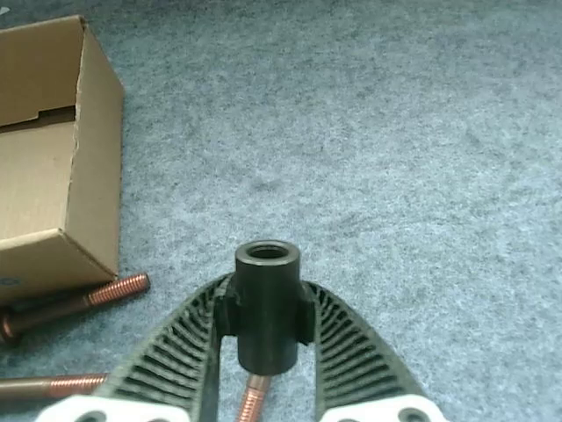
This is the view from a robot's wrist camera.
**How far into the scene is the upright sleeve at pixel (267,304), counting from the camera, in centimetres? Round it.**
~11 centimetres.

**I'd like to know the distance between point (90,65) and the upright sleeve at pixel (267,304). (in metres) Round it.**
~0.19 metres.

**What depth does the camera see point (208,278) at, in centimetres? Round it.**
~20 centimetres.

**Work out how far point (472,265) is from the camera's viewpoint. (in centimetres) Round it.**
~20 centimetres.

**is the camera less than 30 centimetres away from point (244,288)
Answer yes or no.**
Yes.

